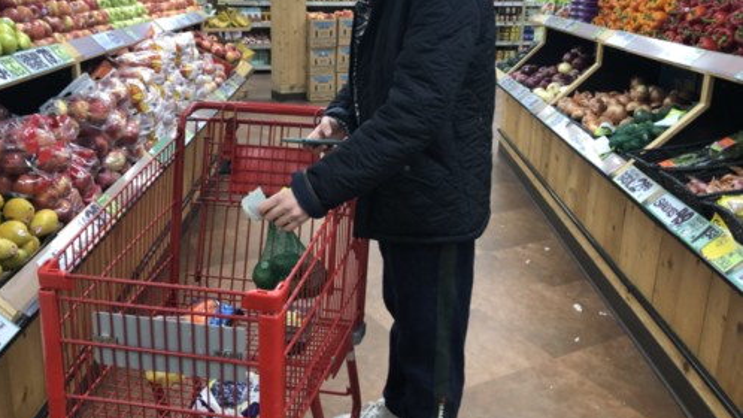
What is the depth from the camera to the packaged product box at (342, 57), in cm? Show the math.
Edge pixels: (343, 45), (342, 73)
Real size across the line of sight ~ 36.8 cm
Apparent size = sqrt((343 - 342)**2 + (73 - 45)**2) = 28 px
Focal length ~ 670 px
Distance = focal length * real size / apparent size = 670 * 36.8 / 28 = 880.6 cm
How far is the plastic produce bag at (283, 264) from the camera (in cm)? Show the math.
Edge pixels: (260, 256), (326, 280)
Real size across the line of sight ~ 18.7 cm
Apparent size = sqrt((326 - 260)**2 + (280 - 256)**2) = 70 px
Distance = focal length * real size / apparent size = 670 * 18.7 / 70 = 179.0 cm
